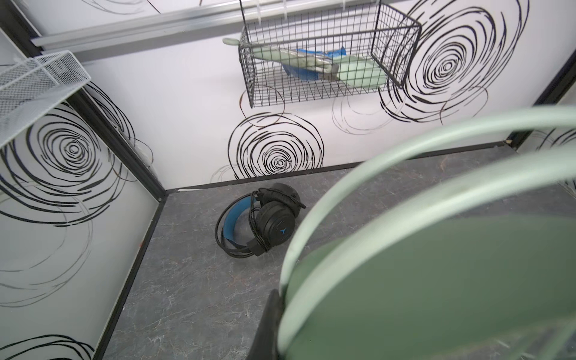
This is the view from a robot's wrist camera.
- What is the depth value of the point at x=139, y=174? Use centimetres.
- 63.3 cm
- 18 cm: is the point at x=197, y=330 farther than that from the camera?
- yes
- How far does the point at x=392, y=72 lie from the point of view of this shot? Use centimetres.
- 49.4 cm
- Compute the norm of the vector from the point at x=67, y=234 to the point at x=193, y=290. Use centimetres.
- 29.0 cm
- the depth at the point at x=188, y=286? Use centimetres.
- 47.3 cm
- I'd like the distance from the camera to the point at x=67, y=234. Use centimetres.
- 43.2 cm
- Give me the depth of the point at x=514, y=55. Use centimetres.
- 49.1 cm
